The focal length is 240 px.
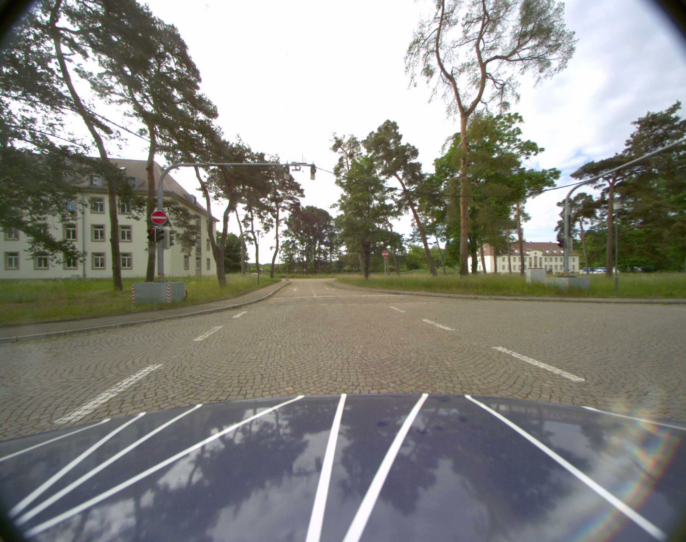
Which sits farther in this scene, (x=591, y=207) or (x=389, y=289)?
(x=591, y=207)

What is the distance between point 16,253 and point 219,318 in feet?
131

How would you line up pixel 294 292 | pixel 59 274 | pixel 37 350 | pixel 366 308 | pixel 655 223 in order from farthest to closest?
pixel 59 274 > pixel 655 223 > pixel 294 292 > pixel 366 308 > pixel 37 350

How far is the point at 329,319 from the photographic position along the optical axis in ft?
27.4

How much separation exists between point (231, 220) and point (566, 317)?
152ft

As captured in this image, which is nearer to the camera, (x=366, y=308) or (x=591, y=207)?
(x=366, y=308)

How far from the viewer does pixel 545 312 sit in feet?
32.4

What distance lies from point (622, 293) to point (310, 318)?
17.4m

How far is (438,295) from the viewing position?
1649 cm

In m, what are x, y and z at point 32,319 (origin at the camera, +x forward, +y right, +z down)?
(7.65, -9.91, 1.45)

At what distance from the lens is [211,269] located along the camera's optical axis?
148 feet

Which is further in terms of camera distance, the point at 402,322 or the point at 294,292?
the point at 294,292

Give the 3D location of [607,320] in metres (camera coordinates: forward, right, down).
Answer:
(8.16, 8.92, 1.58)

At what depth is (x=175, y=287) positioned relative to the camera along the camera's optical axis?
1082 cm

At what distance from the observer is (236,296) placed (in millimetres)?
15086

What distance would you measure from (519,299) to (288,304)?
1336cm

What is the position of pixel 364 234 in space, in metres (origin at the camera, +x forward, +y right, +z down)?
(24.92, 2.11, -4.02)

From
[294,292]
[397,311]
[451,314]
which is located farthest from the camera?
[294,292]

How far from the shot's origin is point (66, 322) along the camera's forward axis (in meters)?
7.63

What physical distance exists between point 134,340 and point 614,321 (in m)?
14.5

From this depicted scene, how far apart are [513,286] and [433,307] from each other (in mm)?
7926

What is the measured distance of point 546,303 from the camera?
12887 mm

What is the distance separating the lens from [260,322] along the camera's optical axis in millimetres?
8007
